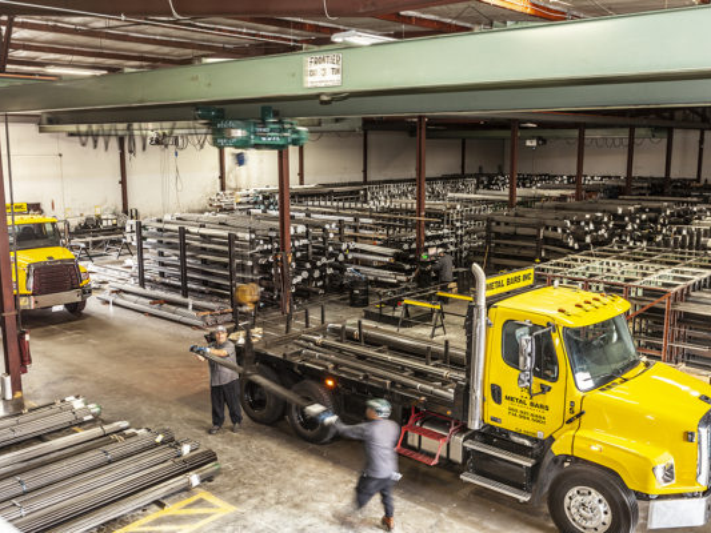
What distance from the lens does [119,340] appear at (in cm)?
1624

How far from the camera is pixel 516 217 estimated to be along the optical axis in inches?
849

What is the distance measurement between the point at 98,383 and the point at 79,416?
281 centimetres

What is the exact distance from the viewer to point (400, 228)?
74.4ft

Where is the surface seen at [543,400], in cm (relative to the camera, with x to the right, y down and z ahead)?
(212, 151, 760)

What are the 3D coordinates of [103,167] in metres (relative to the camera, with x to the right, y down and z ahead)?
(-10.62, -4.19, 28.45)

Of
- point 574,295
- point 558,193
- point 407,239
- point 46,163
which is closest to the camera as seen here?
point 574,295

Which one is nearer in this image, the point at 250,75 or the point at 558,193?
the point at 250,75

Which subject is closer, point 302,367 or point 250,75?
point 250,75

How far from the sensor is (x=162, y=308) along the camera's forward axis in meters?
18.2

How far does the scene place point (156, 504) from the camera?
855 cm

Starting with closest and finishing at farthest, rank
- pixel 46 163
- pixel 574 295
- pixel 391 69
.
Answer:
pixel 391 69 < pixel 574 295 < pixel 46 163

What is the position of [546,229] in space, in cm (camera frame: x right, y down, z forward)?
(594, -114, 2103)

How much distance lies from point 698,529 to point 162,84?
864 centimetres

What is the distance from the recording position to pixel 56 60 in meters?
20.7

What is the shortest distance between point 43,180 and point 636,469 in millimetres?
25241

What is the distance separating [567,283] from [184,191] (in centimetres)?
2199

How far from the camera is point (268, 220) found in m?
20.5

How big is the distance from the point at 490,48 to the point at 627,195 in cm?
2570

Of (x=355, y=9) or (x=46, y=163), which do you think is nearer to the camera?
(x=355, y=9)

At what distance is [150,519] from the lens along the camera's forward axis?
8.21 meters

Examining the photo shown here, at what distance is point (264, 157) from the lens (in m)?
34.4

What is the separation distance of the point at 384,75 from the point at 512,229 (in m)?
15.4
